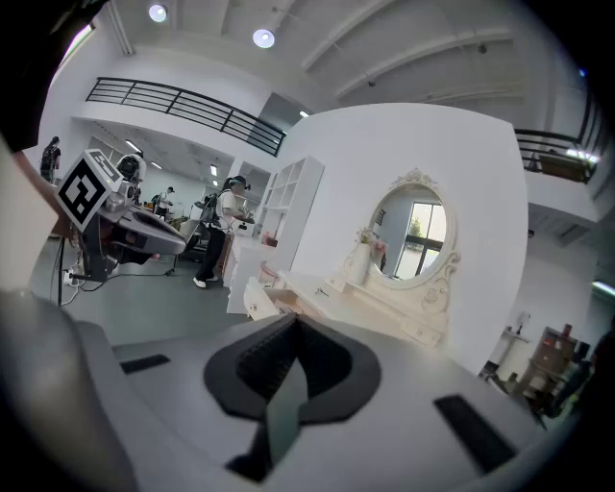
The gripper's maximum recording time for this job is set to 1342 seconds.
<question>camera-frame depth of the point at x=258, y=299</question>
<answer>It's 0.59 m away.</answer>
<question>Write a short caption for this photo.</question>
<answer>Gripper facing a white vanity table</answer>
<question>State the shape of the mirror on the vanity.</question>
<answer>Oval</answer>
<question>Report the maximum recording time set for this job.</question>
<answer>The maximum recording time is 1342 seconds.</answer>
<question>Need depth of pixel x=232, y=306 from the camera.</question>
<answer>Looks like 1.36 m.</answer>
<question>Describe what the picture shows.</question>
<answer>A fisheye view over a gripper shows a cream vanity table with an ornate mirror against a white partition, with people standing in a large room to the left.</answer>
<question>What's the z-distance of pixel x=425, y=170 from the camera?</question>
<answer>About 0.65 m from the camera.</answer>
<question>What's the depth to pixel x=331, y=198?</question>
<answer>The camera is 1.35 m from pixel x=331, y=198.</answer>
